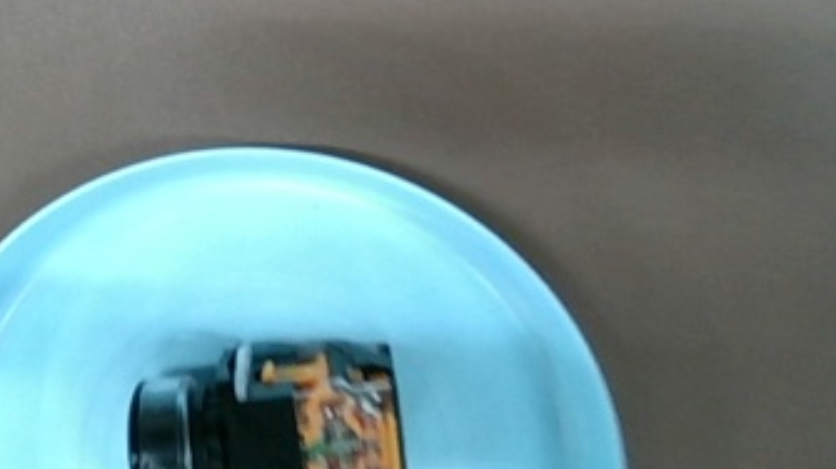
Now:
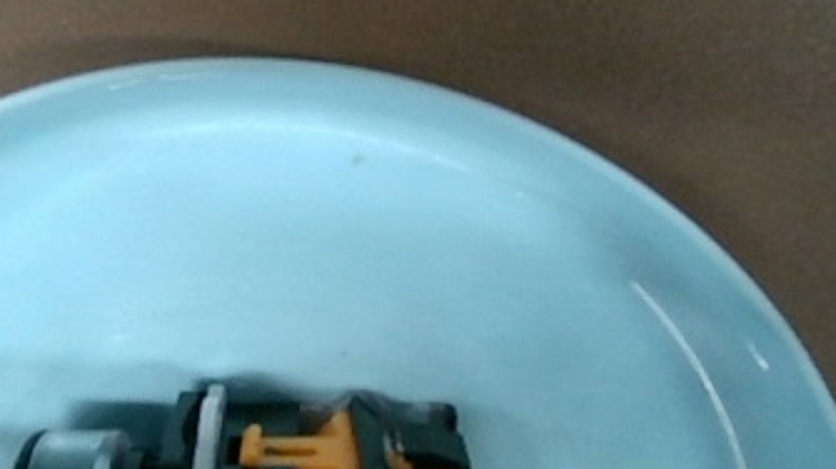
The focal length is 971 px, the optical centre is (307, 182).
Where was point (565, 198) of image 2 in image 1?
[434, 225]
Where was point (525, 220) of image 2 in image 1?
[414, 239]
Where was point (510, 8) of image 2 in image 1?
[404, 118]
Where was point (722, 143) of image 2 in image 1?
[530, 194]
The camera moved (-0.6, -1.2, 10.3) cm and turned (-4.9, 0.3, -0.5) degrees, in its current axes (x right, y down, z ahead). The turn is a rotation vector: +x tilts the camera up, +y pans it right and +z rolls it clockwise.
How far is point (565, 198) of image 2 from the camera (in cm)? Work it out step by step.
Same point in image 1: (434, 225)
Lens distortion: small
Corrected for the turn = (434, 225) rotated by (4.9, -0.3, 0.5) degrees = (429, 143)
Parallax in x = 429 - 565 = -136 px
Pixels from centre = 429 - 307 = 122 px
Depth = (focal length * move right - pixels from centre * move ahead) / parallax = (971 * (-0.6) - 122 * 10.3) / (-136) = (-582.6 - 1256.6) / (-136) = -1839.2 / (-136) = 13.5 cm
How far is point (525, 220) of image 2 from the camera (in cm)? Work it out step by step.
Same point in image 1: (414, 239)
Lens distortion: small
Corrected for the turn = (414, 239) rotated by (4.9, -0.3, 0.5) degrees = (409, 157)
Parallax in x = 409 - 525 = -116 px
Pixels from centre = 409 - 307 = 102 px
Depth = (focal length * move right - pixels from centre * move ahead) / parallax = (971 * (-0.6) - 102 * 10.3) / (-116) = (-582.6 - 1050.6) / (-116) = -1633.2 / (-116) = 14.1 cm
